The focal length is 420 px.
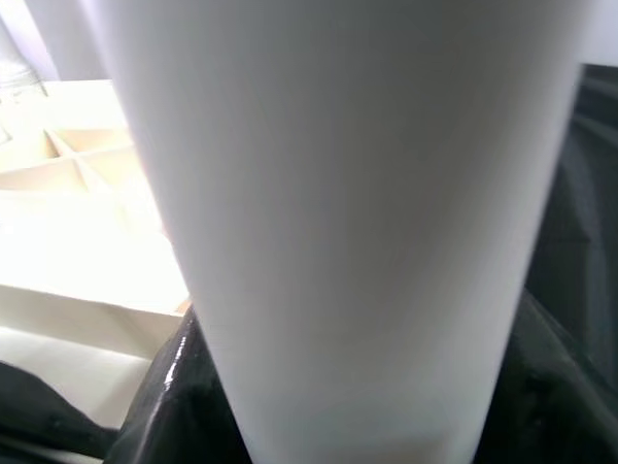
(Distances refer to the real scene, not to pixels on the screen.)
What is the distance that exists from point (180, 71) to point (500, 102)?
0.03m

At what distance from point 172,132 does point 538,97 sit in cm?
4.1

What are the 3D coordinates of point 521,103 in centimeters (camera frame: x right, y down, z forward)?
(2.3, -1.4, 4.4)

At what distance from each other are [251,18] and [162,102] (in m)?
0.01

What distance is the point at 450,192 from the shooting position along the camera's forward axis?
0.05m

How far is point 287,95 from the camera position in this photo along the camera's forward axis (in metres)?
0.04

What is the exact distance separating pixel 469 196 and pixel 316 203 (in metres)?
0.02

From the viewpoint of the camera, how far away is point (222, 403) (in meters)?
0.06

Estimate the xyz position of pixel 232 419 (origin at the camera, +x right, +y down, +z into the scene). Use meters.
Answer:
(-0.011, 0.028, 0.062)

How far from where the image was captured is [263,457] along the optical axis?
62mm

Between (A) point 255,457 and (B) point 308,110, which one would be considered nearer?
(B) point 308,110

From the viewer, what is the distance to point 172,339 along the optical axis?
0.07 m

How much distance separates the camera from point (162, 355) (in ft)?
0.21

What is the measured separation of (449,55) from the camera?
0.04m

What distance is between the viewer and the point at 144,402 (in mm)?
59

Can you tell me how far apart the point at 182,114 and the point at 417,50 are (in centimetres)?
2.6

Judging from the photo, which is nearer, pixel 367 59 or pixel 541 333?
pixel 367 59

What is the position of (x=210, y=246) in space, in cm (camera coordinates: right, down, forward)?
(-1.3, 0.2, 5.5)

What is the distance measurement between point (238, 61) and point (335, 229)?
21mm

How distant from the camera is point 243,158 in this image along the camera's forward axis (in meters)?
0.05
